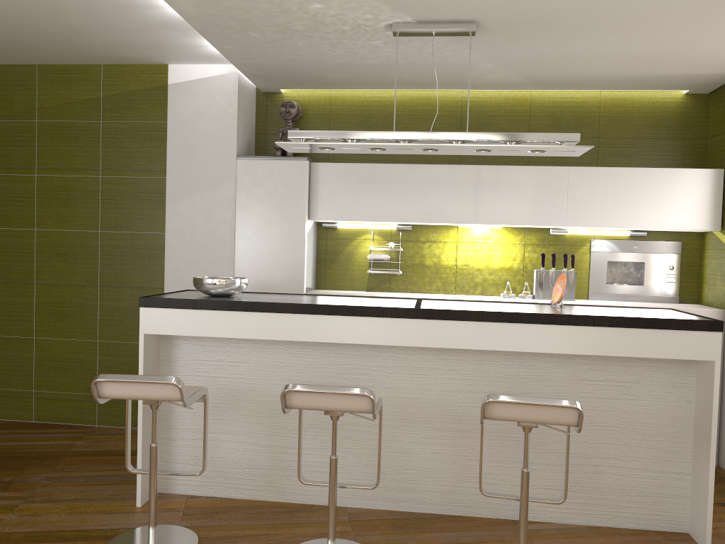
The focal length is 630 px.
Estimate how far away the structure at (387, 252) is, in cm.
495.5
